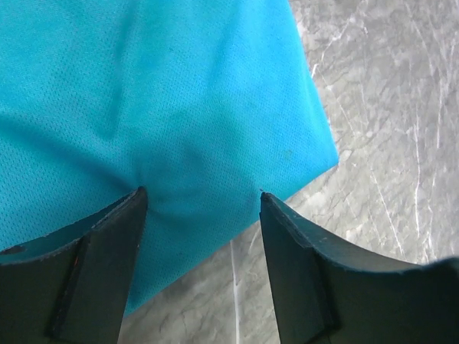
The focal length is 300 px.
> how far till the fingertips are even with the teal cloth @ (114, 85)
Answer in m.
around 0.040 meters
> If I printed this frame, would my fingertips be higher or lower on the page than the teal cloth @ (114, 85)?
lower
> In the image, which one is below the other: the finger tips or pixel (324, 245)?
pixel (324, 245)
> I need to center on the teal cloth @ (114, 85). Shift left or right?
left
